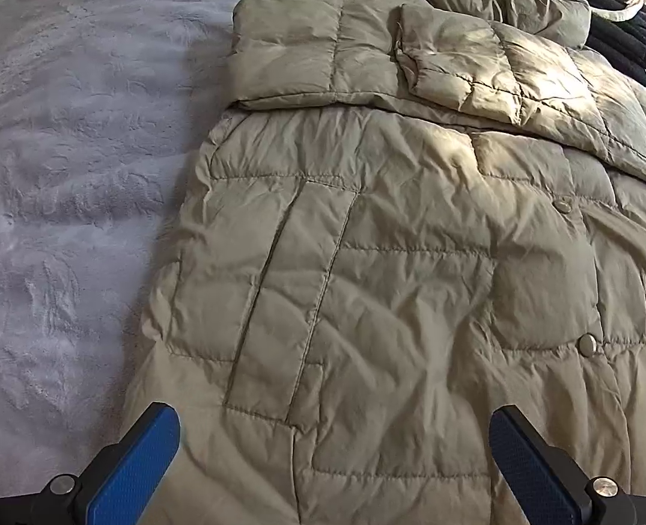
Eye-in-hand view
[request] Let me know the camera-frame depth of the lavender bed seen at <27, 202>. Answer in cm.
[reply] Somewhere near 26.7 cm.
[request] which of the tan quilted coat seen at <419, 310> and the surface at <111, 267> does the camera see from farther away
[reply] The more distant is the surface at <111, 267>.
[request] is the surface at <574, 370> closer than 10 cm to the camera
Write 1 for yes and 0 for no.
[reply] 0
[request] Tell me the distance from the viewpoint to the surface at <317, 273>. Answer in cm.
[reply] 21.4 cm, roughly.
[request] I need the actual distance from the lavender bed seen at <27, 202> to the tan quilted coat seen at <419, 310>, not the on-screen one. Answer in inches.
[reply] Around 14.0 in, point to point.
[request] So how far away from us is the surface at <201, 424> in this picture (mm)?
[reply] Roughly 175 mm.
